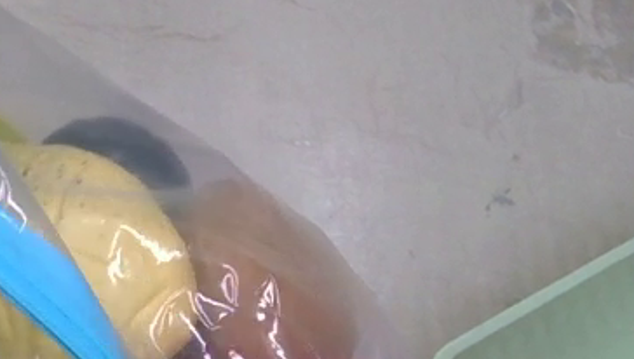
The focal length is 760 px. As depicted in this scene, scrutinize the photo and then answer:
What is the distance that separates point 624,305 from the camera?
0.421m

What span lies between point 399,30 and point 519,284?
15.7cm

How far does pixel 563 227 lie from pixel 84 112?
0.854 feet

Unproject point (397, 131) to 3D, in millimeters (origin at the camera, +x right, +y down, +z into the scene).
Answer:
(41, -25, 428)

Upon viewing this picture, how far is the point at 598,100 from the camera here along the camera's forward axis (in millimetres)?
477

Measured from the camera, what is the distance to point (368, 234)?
397 millimetres

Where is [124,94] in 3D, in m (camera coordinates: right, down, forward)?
(-0.100, -0.044, 0.388)

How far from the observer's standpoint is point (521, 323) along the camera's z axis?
1.314 ft

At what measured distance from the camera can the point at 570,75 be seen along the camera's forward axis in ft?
1.570

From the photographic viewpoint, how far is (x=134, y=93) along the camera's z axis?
391 millimetres

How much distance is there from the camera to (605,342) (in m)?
0.410

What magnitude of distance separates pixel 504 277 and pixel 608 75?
15.2 cm

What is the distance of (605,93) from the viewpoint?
480 millimetres

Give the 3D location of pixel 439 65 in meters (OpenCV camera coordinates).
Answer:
(0.066, -0.063, 0.454)

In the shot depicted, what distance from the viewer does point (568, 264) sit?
16.73 inches

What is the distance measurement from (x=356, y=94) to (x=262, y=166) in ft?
0.235

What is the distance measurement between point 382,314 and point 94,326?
0.254 m

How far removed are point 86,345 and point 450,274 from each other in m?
0.305
